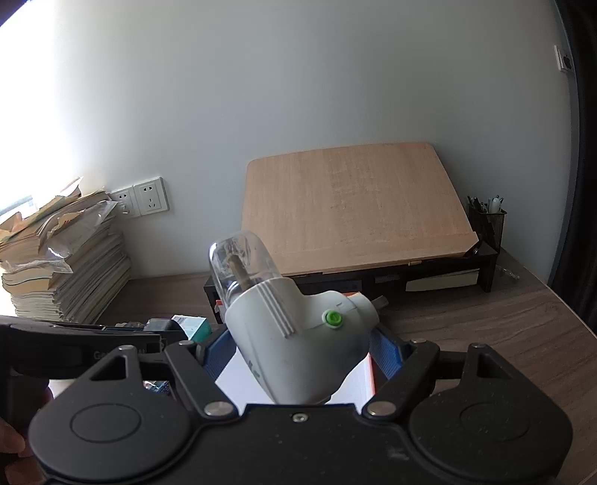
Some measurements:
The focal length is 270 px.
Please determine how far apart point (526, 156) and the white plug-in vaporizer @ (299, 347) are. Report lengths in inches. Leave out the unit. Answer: 29.2
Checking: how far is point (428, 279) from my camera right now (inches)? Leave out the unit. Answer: 16.8
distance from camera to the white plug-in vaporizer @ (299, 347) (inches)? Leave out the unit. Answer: 3.9
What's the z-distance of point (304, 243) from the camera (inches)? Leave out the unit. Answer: 16.9
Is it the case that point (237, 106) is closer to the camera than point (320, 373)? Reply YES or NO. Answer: NO
